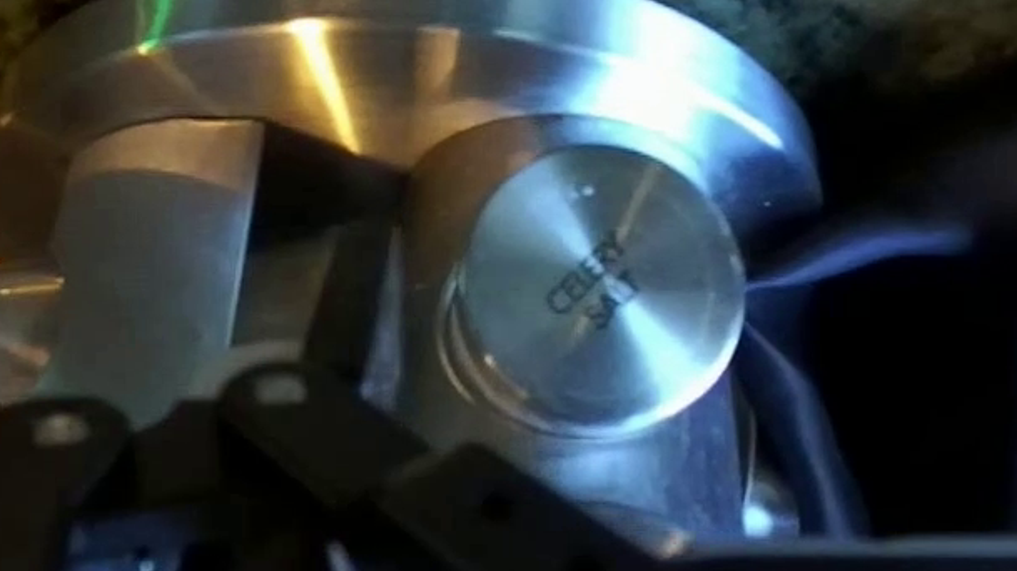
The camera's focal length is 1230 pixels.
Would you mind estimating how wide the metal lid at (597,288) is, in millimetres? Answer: 44 mm.
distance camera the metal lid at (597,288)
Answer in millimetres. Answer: 190 mm.
